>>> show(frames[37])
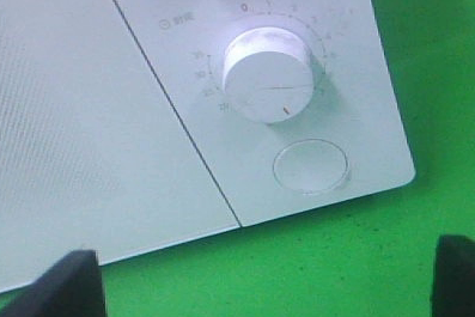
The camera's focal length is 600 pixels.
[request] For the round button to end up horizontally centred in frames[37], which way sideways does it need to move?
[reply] left
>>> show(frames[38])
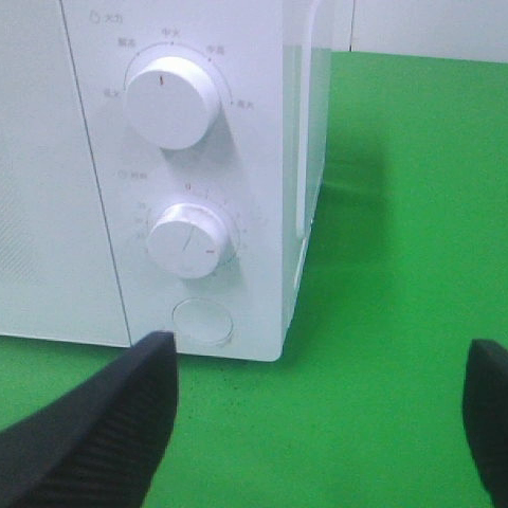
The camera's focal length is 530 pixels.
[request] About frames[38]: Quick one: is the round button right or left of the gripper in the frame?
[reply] left
